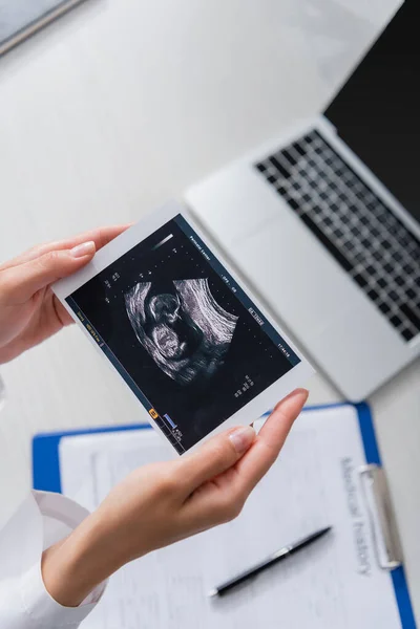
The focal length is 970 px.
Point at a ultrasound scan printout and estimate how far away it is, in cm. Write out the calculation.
Location: (182, 332)
Endpoints: (121, 257), (240, 408)
Size in pixels = √((240 − 121)² + (408 − 257)²) = 192 px
True size ≈ 15.5 cm
Distance from the camera = focal length × true size ÷ size in pixels = 970 × 15.5 ÷ 192 = 78.3 cm
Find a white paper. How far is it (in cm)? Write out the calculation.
Location: (250, 539)
Endpoints: (67, 492), (370, 536)
Size in pixels = √((370 − 67)² + (536 − 492)²) = 306 px
True size ≈ 27.1 cm
Distance from the camera = focal length × true size ÷ size in pixels = 970 × 27.1 ÷ 306 = 85.9 cm
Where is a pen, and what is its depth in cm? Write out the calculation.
Location: (268, 562)
Endpoints: (209, 595), (330, 527)
Size in pixels = √((330 − 209)² + (595 − 527)²) = 139 px
True size ≈ 12.2 cm
Distance from the camera = focal length × true size ÷ size in pixels = 970 × 12.2 ÷ 139 = 85.1 cm
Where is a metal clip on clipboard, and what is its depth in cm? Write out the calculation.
Location: (381, 517)
Endpoints: (370, 463), (393, 569)
Size in pixels = √((393 − 370)² + (569 − 463)²) = 108 px
True size ≈ 9.8 cm
Distance from the camera = focal length × true size ÷ size in pixels = 970 × 9.8 ÷ 108 = 88.0 cm
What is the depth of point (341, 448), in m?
0.90
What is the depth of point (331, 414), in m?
0.90
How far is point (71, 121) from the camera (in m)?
1.00
